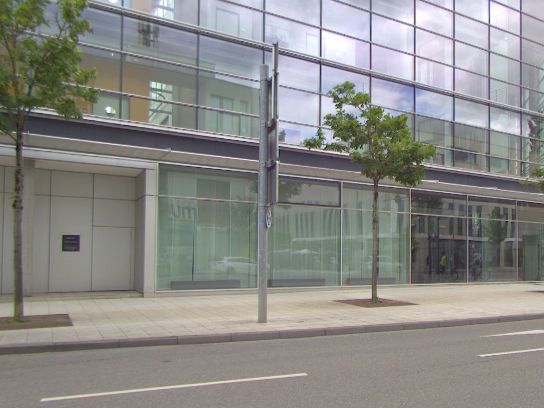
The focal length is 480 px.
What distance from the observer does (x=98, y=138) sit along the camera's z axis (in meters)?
13.7

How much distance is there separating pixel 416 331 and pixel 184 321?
4785 mm

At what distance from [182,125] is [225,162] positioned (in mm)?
1872

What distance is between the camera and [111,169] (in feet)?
56.2

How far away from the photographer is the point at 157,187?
53.2 ft

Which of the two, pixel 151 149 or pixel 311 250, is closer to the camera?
pixel 151 149

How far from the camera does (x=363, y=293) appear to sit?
1574cm

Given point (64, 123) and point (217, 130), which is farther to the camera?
point (217, 130)

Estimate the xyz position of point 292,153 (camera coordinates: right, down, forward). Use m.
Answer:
(0.82, -1.85, 18.20)

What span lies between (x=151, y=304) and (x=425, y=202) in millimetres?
18027

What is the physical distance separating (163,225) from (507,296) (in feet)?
38.5

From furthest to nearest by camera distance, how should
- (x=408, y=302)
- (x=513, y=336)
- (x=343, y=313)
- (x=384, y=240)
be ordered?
(x=384, y=240) → (x=408, y=302) → (x=343, y=313) → (x=513, y=336)

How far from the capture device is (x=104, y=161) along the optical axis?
55.9 feet

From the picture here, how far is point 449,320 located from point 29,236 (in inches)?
492

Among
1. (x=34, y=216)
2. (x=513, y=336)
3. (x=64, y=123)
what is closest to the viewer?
(x=513, y=336)

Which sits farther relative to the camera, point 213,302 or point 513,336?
point 213,302

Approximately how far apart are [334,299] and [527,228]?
190 ft

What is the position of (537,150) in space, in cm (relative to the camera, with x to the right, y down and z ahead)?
(3612, -707, 6267)

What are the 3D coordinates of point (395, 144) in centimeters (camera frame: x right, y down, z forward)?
(373, -172, 1421)

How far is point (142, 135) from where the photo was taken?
15.8 metres

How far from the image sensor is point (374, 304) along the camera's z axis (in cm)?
1277

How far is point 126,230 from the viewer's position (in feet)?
56.5

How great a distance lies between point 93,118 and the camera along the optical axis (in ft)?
50.2
